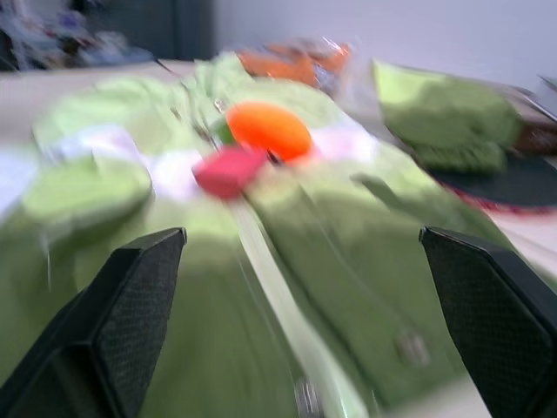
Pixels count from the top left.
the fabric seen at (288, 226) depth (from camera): 24.4 centimeters
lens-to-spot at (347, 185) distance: 29.8 centimeters
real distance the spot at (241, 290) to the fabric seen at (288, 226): 6.7 centimeters
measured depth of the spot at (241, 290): 19.3 centimeters
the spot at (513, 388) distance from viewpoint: 6.3 centimeters
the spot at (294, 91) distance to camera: 50.6 centimeters
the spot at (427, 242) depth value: 10.0 centimeters
